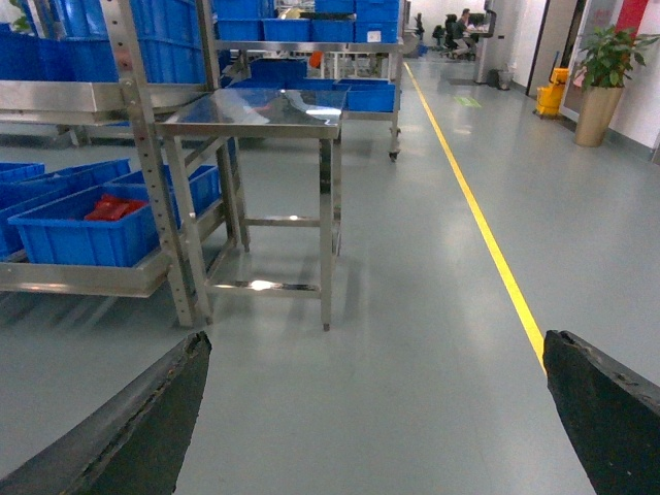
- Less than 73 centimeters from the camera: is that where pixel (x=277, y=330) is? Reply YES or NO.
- NO
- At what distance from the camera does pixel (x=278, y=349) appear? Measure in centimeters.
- About 151.4 centimeters.
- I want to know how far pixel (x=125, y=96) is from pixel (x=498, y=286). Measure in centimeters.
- 162.0 centimeters
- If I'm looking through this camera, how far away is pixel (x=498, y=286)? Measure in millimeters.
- That's 1882 millimeters.
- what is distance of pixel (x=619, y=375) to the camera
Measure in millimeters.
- About 83 millimeters from the camera.
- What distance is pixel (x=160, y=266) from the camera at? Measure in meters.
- 1.403 meters, roughly.
